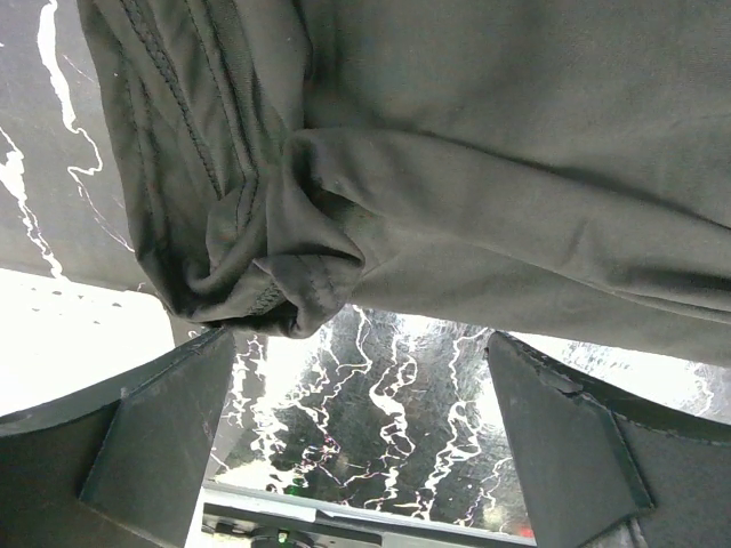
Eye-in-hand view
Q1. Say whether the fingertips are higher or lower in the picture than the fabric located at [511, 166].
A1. lower

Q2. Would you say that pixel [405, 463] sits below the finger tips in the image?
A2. yes

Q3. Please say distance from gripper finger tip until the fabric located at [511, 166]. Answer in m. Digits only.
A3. 0.08

